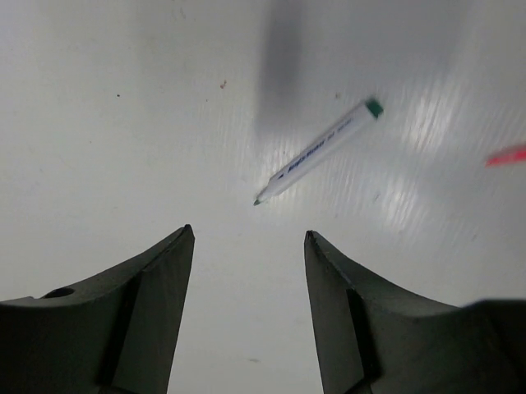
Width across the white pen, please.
The white pen is roughly 14 mm across.
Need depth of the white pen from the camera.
Judging by eye, the white pen is 221 mm from the camera.
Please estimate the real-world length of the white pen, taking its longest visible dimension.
The longest visible dimension of the white pen is 111 mm.
